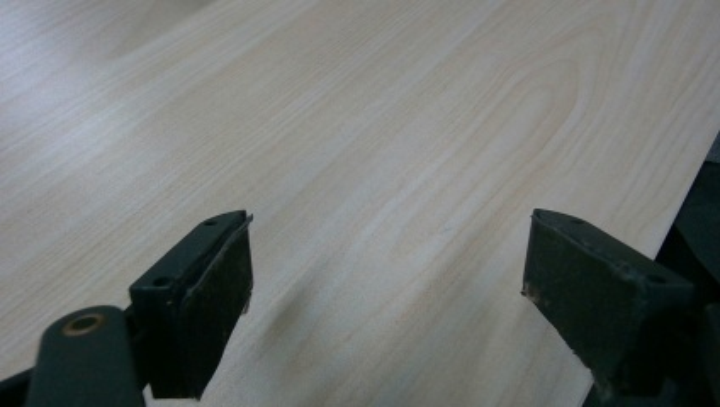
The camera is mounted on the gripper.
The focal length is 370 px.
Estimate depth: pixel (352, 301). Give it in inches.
The depth is 4.7 in.

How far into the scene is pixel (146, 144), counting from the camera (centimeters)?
Pixel (146, 144) sits about 15.5 cm away.

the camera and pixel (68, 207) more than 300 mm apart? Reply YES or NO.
NO

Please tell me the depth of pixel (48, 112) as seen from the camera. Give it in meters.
Looks like 0.167 m.

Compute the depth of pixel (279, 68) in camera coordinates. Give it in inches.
Its depth is about 7.0 in.

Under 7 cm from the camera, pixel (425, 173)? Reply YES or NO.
NO

